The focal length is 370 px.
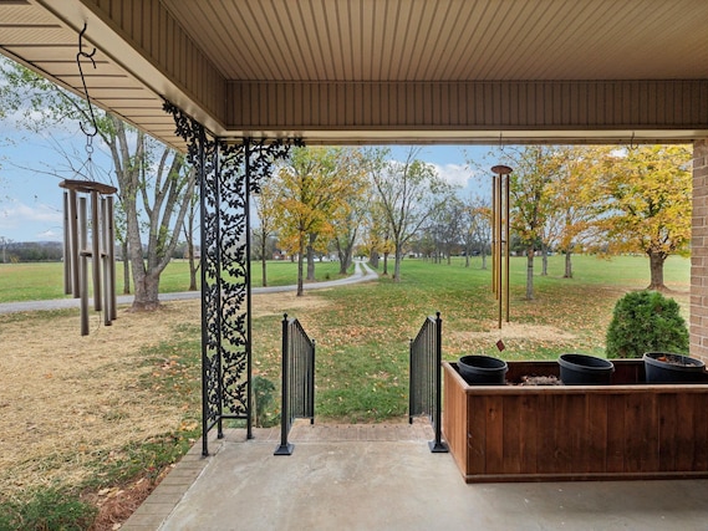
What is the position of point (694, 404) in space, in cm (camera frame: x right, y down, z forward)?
(241, 98, 249)

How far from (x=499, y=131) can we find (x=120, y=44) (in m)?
2.63

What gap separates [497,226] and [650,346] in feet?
8.32

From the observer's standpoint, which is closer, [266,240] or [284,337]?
[284,337]

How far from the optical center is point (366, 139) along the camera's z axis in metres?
3.24

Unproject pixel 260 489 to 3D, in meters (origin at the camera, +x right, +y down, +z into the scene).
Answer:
(-0.63, 1.52, 2.51)

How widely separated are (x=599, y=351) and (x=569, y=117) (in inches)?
220

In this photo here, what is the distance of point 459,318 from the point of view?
27.8 ft

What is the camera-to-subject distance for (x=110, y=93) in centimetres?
243

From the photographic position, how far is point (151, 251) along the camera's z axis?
8867 millimetres

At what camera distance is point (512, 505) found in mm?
2278

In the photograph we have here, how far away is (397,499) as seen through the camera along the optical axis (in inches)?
92.7

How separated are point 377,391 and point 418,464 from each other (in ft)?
8.94

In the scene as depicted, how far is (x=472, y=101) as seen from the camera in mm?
2993

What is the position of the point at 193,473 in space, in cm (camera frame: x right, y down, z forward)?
(-117, 153, 273)

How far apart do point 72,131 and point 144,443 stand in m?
6.67

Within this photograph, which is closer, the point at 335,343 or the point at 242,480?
the point at 242,480

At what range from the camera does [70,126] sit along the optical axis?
7463mm

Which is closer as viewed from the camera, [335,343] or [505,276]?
[505,276]

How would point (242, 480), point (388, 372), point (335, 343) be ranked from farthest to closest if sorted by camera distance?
point (335, 343), point (388, 372), point (242, 480)

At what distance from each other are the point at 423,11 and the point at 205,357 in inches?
113

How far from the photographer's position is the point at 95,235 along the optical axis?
5.59 feet

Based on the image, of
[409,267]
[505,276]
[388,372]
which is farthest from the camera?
[409,267]
